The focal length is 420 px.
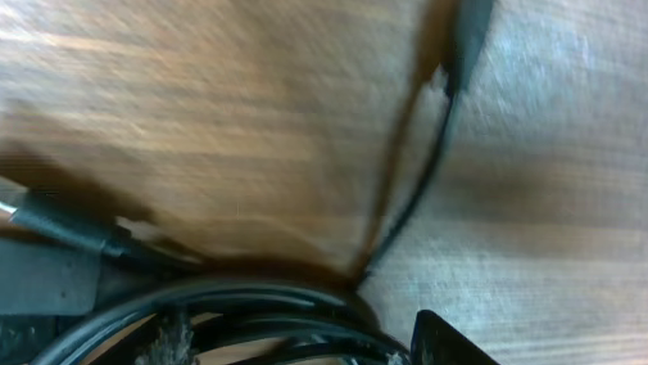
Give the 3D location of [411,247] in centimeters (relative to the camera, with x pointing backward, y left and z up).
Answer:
(-11.7, -2.4, -1.8)

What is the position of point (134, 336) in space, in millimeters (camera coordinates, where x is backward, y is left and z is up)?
(-73, 34, -28)

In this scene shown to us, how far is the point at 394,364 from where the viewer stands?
0.120 metres

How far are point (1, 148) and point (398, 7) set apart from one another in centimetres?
8.3

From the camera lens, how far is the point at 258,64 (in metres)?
0.084

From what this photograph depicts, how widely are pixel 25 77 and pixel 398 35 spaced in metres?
0.073

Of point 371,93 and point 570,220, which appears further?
point 570,220

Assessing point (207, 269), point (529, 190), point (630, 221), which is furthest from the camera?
point (630, 221)

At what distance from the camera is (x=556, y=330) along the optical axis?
0.514 feet

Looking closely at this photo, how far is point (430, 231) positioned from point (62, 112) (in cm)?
9.3

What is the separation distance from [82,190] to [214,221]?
0.028 m

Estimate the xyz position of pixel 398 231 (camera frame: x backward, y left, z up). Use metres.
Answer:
(-0.113, -0.020, -0.013)

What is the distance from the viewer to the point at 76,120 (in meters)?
0.077

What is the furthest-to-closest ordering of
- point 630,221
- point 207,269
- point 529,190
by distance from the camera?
point 630,221 → point 529,190 → point 207,269

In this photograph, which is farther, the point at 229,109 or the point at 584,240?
the point at 584,240

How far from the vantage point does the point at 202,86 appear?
0.082 metres

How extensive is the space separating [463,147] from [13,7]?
99mm

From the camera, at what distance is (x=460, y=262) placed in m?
0.126

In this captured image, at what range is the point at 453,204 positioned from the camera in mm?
115

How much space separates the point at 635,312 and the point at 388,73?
6.01 inches

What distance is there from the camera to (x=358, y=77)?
9.2cm

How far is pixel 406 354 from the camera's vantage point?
0.122m

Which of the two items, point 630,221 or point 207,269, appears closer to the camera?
point 207,269
